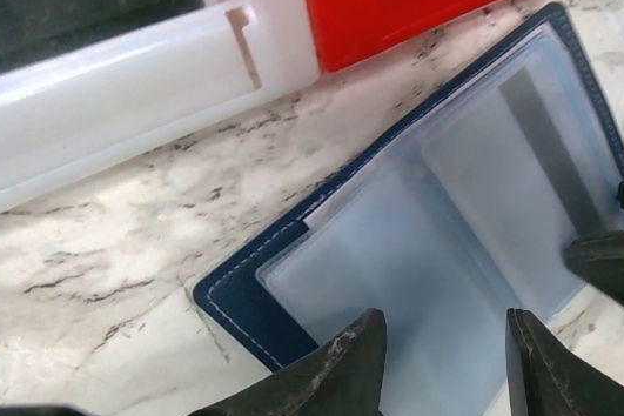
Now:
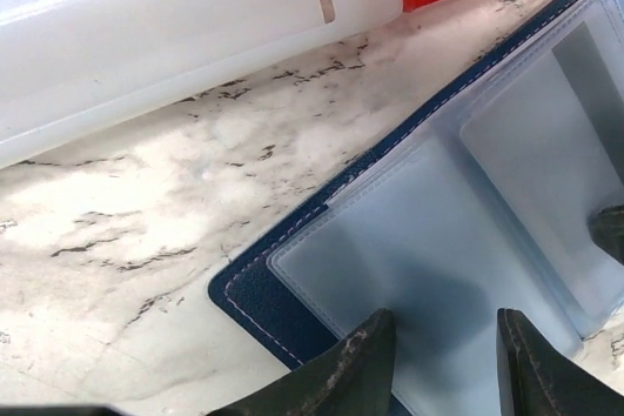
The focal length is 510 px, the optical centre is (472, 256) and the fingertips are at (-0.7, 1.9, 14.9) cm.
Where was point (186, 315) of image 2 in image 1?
[147, 339]
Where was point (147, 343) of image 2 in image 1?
[112, 366]
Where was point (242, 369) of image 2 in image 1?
[200, 385]
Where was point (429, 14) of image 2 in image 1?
[353, 70]
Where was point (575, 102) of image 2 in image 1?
[519, 132]
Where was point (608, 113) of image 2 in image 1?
[546, 143]
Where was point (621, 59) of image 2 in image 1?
[555, 97]
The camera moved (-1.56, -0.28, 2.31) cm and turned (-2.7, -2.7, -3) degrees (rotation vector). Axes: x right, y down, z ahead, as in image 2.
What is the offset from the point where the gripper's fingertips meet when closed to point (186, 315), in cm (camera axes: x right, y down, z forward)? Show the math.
Match in image 1: (147, 339)
Lens distortion: small
Without the rotation = (147, 339) rotated by (2.7, 2.7, 3) degrees = (178, 297)
Parallax in y = 297 - 315 = -18 px
Pixels from centre = 297 - 256 = 41 px
Depth = (focal length · move down - pixels from centre · move ahead) / parallax = (510 · (-0.28) - 41 · 2.31) / (-18) = (-142.8 - 94.71) / (-18) = -237.51 / (-18) = 13.2 cm
Right of the camera = (x - centre x) · depth / focal length = (186 - 472) · 13.2 / 510 = -7.4 cm
Down from the camera = (y - centre y) · depth / focal length = (315 - 256) · 13.2 / 510 = 1.5 cm
Offset = (right, down, depth) - fingertips = (-7.4, 1.5, 13.2) - (-0.7, 1.9, 14.9) = (-6.7, -0.4, -1.7) cm
Between the fingers? no
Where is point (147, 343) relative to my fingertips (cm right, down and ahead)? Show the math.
Match in image 1: (112, 366)
Lens distortion: small
Without the rotation = (112, 366) rotated by (2.7, 2.7, 3) degrees = (145, 321)
Parallax in y = 321 - 343 = -22 px
Pixels from centre = 321 - 256 = 65 px
Depth = (focal length · move down - pixels from centre · move ahead) / parallax = (510 · (-0.28) - 65 · 2.31) / (-22) = (-142.8 - 150.15) / (-22) = -292.95 / (-22) = 13.3 cm
Right of the camera = (x - centre x) · depth / focal length = (147 - 472) · 13.3 / 510 = -8.5 cm
Down from the camera = (y - centre y) · depth / focal length = (343 - 256) · 13.3 / 510 = 2.3 cm
Offset = (right, down, depth) - fingertips = (-8.5, 2.3, 13.3) - (-0.7, 1.9, 14.9) = (-7.8, 0.4, -1.6) cm
Between the fingers? no
